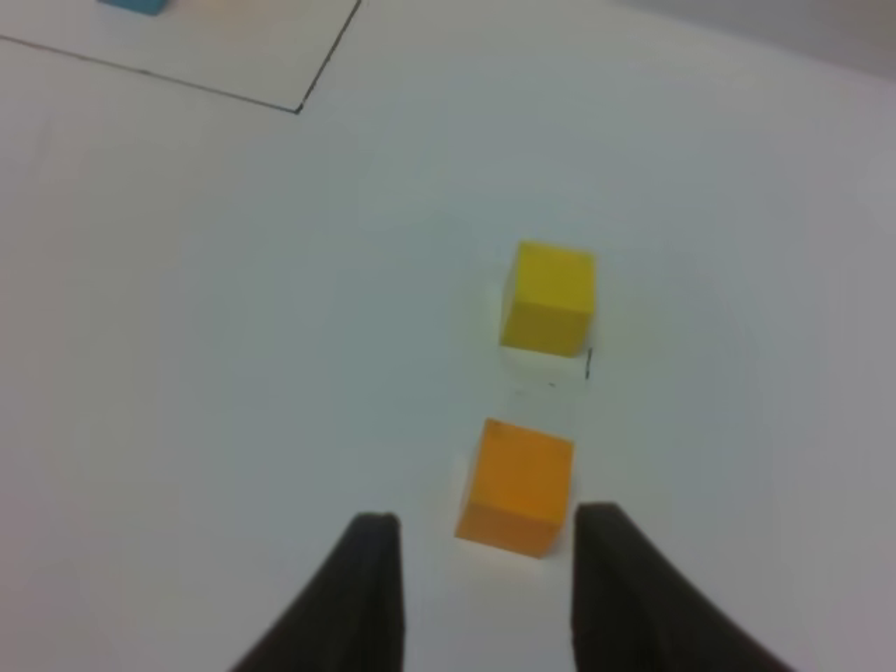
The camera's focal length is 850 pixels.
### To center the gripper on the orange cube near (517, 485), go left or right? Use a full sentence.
Compared with the jaws, the orange cube near (517, 485) is off to the right.

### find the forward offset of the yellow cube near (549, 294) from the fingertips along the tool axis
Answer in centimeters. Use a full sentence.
The approach depth from the fingertips to the yellow cube near (549, 294) is about 29.3 centimeters.

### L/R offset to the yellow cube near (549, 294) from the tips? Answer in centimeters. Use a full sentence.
Lining my fingers up with the yellow cube near (549, 294) takes a sideways move of 5.5 centimeters to the right.

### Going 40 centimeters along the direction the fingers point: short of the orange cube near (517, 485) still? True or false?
false

